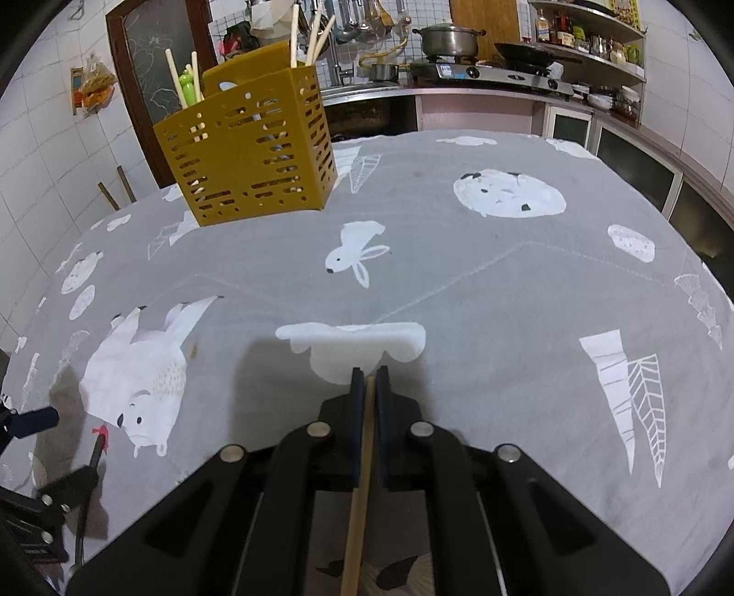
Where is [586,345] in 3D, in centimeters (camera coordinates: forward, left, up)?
(11.9, -11.9, -2.4)

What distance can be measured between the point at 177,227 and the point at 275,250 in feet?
0.571

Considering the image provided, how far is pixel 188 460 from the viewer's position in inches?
4.17

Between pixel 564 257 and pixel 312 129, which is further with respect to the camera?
pixel 312 129

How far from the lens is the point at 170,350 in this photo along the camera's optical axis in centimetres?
15.4

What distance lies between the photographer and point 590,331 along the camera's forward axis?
0.124 meters

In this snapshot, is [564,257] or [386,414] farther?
[564,257]

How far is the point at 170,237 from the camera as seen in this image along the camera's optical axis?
0.258m

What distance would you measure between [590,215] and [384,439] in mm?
262

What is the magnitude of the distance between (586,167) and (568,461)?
1.209 ft

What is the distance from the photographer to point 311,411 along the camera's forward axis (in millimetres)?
122

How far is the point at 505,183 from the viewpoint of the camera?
23.4 centimetres

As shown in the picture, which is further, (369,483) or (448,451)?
(369,483)

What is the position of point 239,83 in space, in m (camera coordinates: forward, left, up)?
(0.204, 0.133, 0.225)

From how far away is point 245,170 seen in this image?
21.5 cm

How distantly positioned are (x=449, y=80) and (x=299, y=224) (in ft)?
3.338

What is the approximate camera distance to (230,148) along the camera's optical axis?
197 mm

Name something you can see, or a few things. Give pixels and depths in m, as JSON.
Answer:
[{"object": "grey cloth", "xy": [458, 284], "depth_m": 0.160}, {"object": "stove", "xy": [482, 74], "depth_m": 0.745}, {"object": "wooden chopstick", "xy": [360, 494], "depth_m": 0.092}, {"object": "yellow perforated utensil holder", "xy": [247, 151], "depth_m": 0.201}]
